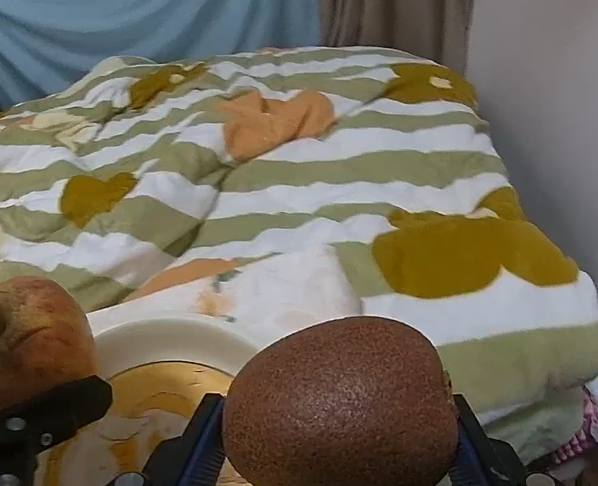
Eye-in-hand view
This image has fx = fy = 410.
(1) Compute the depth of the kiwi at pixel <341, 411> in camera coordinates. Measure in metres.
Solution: 0.085 meters
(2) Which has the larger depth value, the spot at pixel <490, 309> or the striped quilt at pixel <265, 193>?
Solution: the striped quilt at pixel <265, 193>
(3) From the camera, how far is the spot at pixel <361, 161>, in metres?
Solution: 0.656 meters
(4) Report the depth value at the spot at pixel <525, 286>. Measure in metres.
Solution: 0.346 meters
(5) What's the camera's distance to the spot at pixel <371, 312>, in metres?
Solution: 0.391 meters
